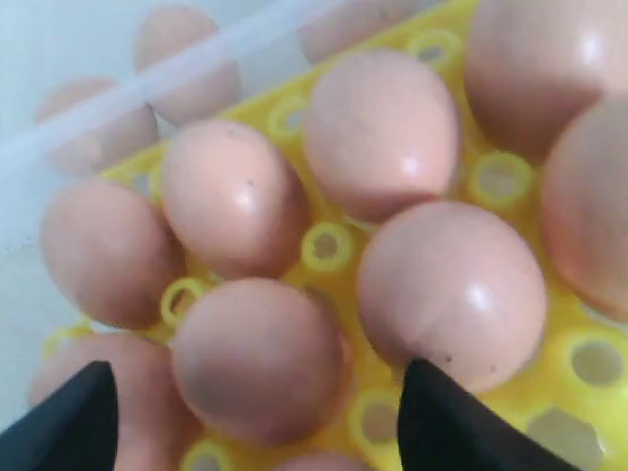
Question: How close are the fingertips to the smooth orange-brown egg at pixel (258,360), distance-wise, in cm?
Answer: 1.0 cm

